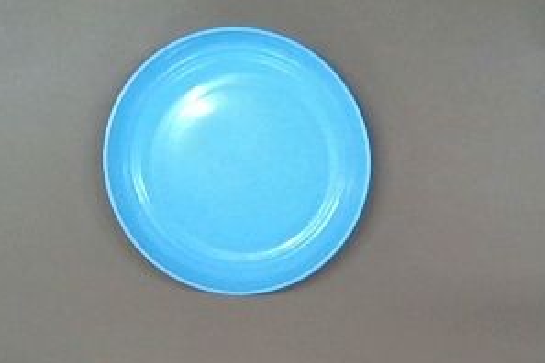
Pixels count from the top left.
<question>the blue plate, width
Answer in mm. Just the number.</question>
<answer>198</answer>
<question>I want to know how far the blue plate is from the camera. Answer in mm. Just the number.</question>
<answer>544</answer>
